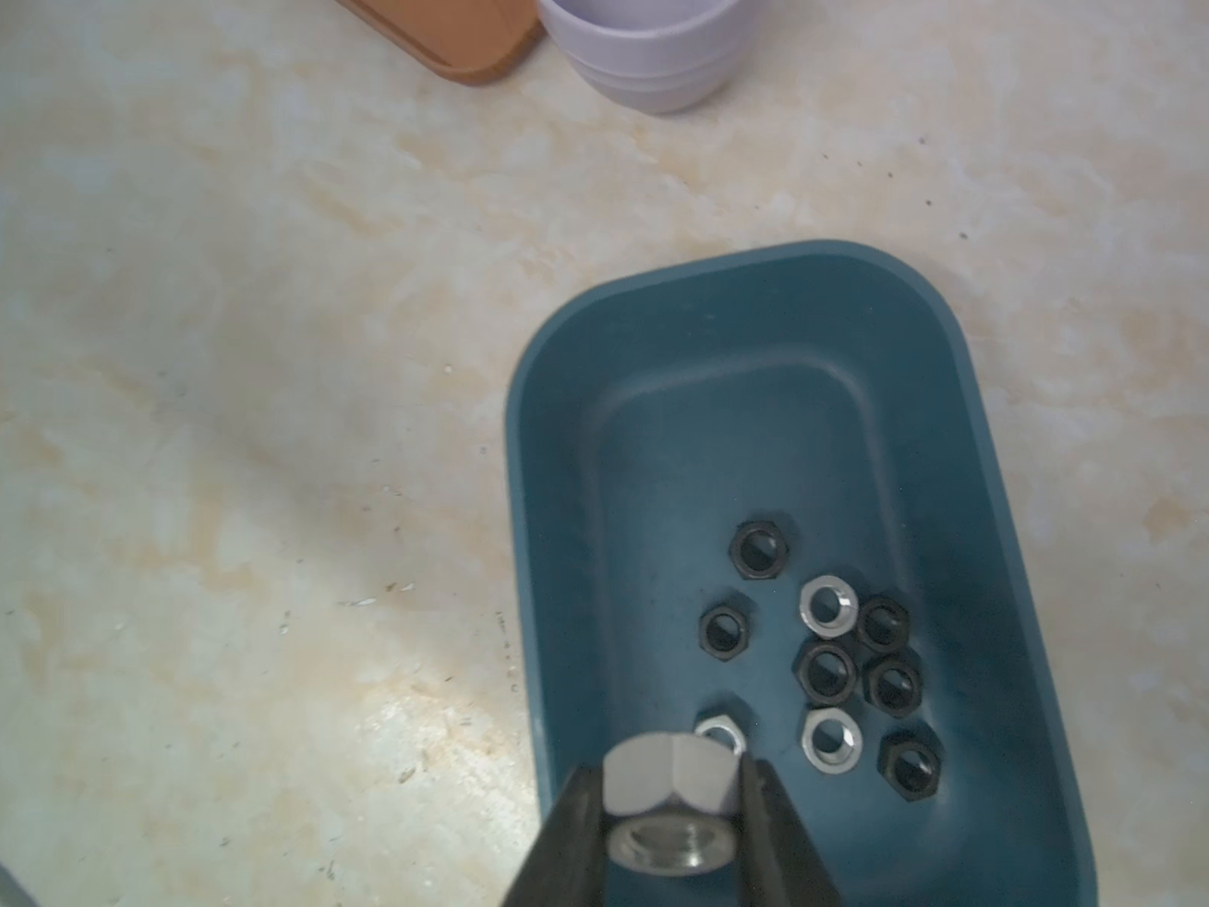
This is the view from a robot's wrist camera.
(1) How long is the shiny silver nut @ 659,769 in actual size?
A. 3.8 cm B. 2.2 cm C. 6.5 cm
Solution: B
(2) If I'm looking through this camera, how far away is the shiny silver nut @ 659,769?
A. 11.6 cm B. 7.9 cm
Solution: B
